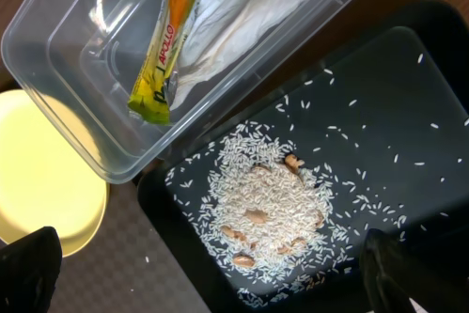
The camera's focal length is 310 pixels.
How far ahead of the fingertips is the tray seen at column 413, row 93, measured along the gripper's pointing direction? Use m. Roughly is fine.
roughly 0.16 meters
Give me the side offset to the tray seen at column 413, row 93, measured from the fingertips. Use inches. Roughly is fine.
right 6 inches
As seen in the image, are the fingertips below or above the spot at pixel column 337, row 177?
below
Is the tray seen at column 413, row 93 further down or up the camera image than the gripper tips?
up
